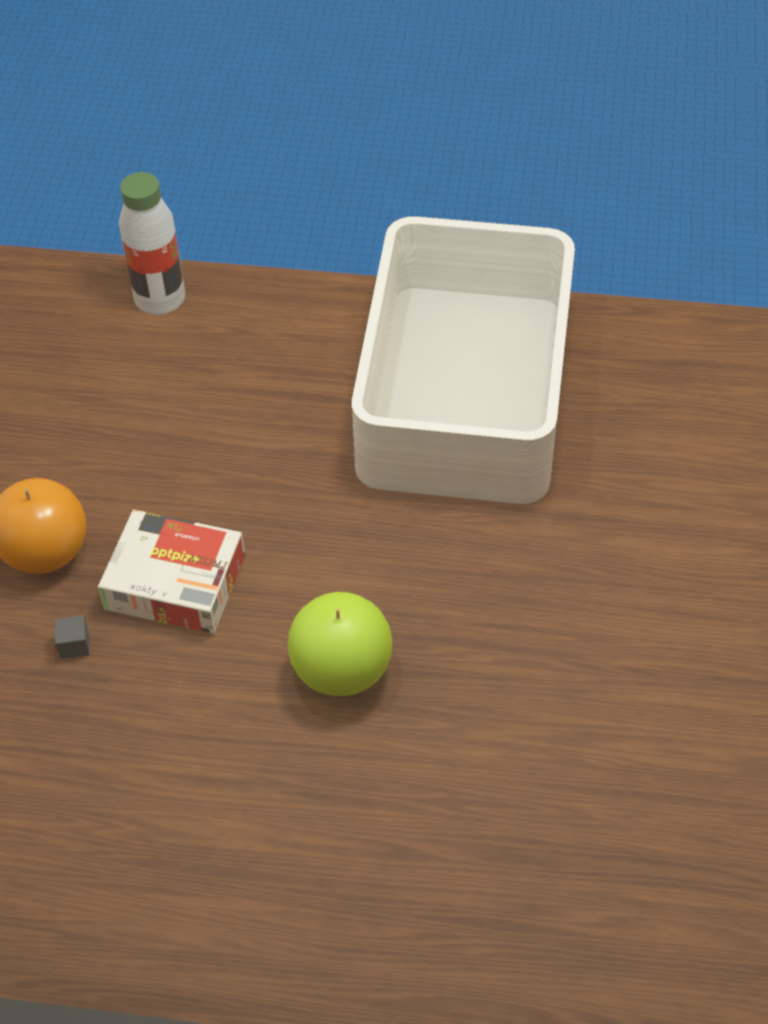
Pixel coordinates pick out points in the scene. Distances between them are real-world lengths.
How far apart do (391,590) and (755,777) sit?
0.29 meters

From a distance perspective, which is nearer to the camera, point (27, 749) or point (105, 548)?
point (27, 749)

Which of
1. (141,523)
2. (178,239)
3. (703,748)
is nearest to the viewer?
(703,748)

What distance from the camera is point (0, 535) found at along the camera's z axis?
3.780 ft

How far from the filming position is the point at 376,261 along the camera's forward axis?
2671mm

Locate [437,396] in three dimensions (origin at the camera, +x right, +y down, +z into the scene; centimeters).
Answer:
(4.2, -9.1, 128.5)

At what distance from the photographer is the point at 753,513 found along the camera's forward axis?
1214 mm

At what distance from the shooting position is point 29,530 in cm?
114.5

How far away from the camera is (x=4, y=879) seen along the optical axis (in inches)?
41.29

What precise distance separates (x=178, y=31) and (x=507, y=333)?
76.39 inches

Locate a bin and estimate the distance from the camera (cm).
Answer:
(463, 360), 130.7 cm

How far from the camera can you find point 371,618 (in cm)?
109.3

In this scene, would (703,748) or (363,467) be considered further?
(363,467)

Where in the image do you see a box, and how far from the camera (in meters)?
[172,571], 1.155 meters

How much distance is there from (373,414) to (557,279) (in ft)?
0.63

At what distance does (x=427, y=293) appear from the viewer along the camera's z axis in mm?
1353

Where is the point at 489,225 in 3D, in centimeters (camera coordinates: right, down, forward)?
(8.4, -22.8, 129.5)

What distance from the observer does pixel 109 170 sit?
9.237ft

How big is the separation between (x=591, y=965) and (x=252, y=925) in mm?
213
